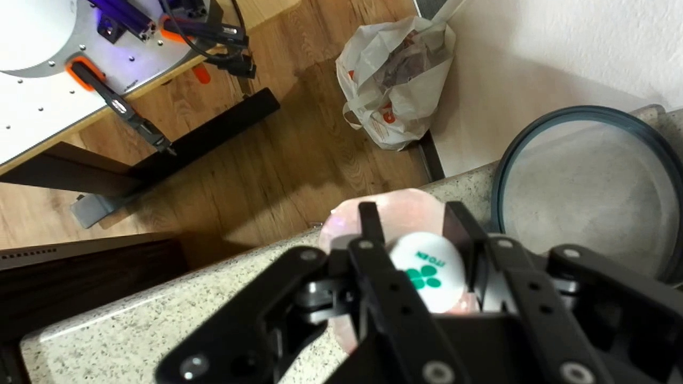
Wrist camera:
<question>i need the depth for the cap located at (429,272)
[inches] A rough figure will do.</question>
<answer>Relative to the camera, the cap located at (429,272) sits at a depth of 6 inches.</answer>
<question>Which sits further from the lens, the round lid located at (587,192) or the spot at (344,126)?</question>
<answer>Seen from the camera, of the spot at (344,126) and the round lid located at (587,192) the further one is the spot at (344,126).</answer>
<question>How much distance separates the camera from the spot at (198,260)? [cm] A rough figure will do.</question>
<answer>From the lens, the spot at (198,260) is about 125 centimetres away.</answer>
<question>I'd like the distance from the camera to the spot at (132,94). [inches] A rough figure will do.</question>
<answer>The camera is separated from the spot at (132,94) by 20 inches.</answer>
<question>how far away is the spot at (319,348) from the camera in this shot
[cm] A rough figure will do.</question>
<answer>Seen from the camera, the spot at (319,348) lies at a depth of 47 centimetres.</answer>
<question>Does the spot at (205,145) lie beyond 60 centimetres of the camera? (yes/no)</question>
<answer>Yes</answer>
